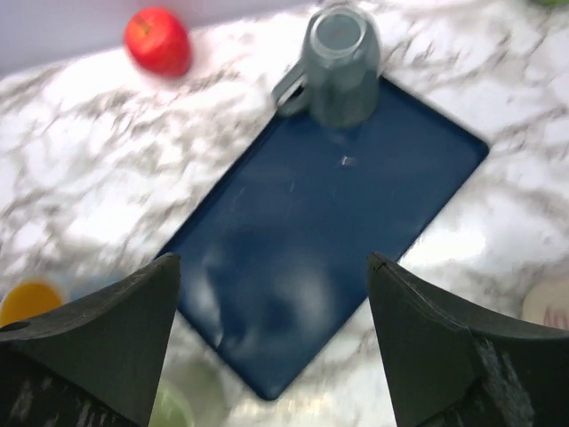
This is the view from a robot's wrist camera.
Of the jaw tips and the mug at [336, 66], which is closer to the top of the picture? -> The mug at [336, 66].
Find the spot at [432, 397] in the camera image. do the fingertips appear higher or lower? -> Higher.
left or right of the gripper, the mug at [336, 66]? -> Right!
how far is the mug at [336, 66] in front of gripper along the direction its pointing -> Roughly 0.212 m.
